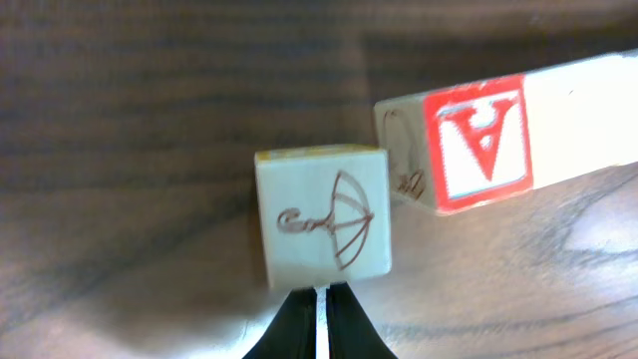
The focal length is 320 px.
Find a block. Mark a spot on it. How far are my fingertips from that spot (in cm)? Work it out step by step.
Where the fingertips would meet: pixel (317, 294), depth ≈ 9.5 cm
Block: pixel (322, 183), depth ≈ 7.3 cm
Ahead = object depth − fingertip depth = 7.3 − 9.5 = -2.2 cm
Right of the fingertips ≈ 0.1 cm
Down from the fingertips ≈ -3.3 cm
Distance = √(ahead² + right² + down²) = √((-2.2)² + 0.1² + (-3.3)²) = 4.0 cm
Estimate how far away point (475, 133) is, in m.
0.079
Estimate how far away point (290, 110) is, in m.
0.098
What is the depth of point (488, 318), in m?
0.126
